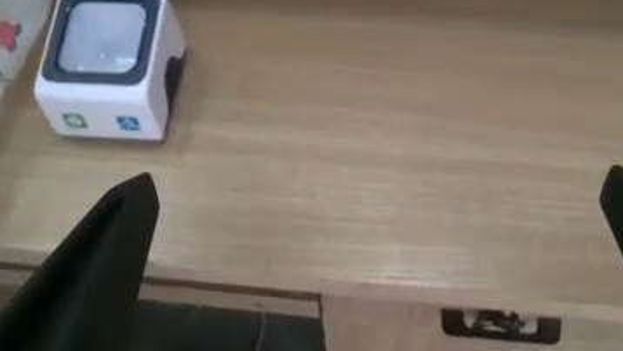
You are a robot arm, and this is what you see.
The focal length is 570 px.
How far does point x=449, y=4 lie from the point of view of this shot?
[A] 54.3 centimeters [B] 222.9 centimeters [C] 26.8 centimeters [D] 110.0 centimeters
A
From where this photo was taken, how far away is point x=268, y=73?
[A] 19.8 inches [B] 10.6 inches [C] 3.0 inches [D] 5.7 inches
A
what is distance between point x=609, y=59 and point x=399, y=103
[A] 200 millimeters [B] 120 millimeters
A
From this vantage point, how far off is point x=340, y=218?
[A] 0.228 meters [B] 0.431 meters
B
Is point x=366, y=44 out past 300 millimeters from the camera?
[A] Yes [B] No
A
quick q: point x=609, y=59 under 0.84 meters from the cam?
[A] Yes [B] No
A
